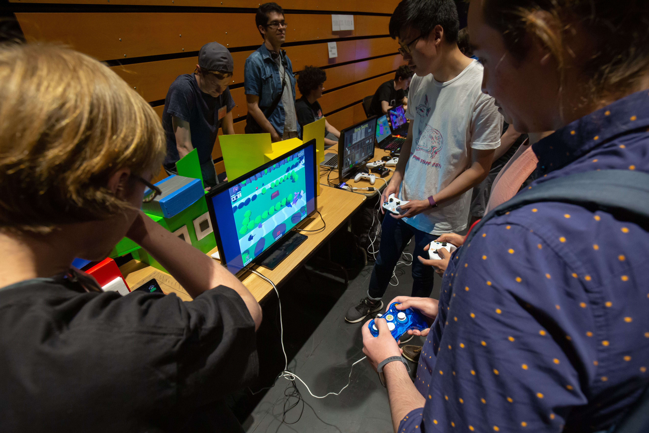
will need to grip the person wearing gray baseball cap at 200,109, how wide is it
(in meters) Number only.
0.38
